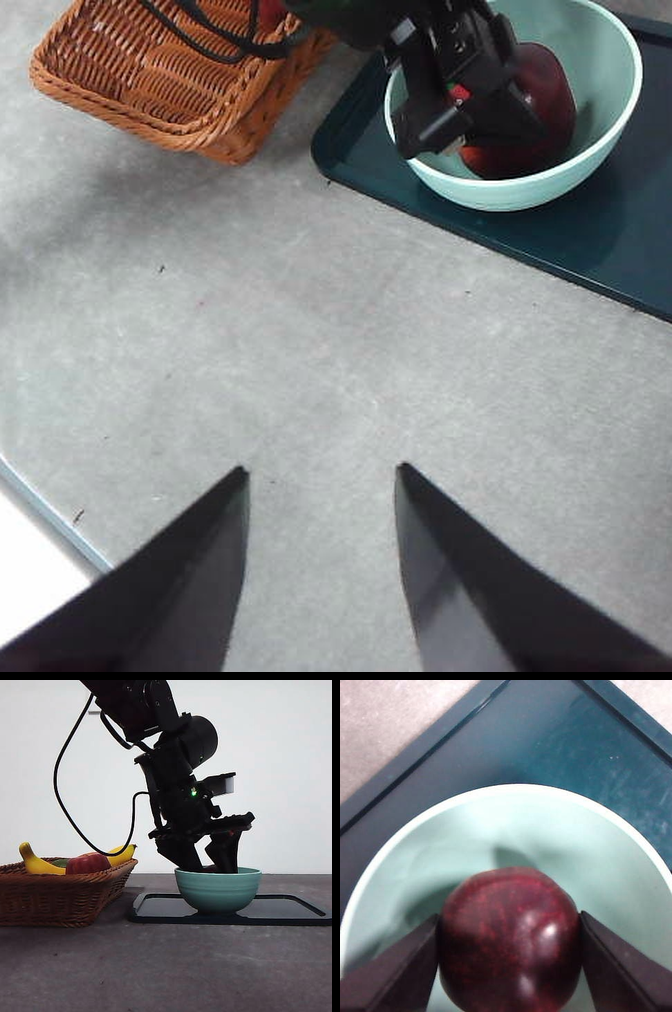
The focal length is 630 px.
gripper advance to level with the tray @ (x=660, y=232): 0.20 m
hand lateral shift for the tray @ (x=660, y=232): Right by 0.17 m
